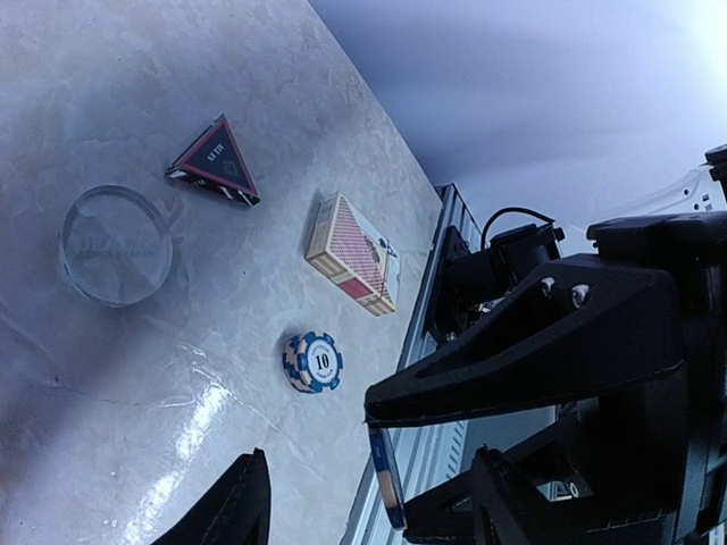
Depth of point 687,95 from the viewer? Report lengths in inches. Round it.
approximately 17in
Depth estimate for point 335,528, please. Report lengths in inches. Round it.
approximately 9in
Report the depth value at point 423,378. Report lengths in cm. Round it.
approximately 9cm
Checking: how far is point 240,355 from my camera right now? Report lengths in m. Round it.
approximately 0.22m
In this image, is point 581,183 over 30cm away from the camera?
yes
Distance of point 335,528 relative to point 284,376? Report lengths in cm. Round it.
approximately 11cm
